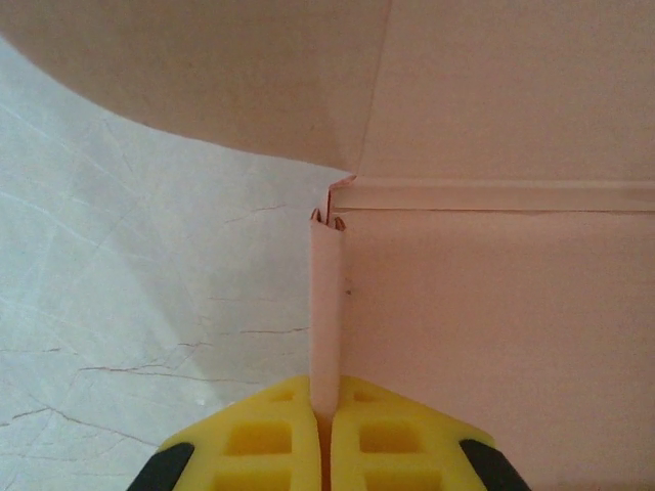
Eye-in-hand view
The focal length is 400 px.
Input: How much farther off is the spot at [395, 339] than the spot at [252, 440]? Give it in meters.
Output: Around 0.040 metres, I think.
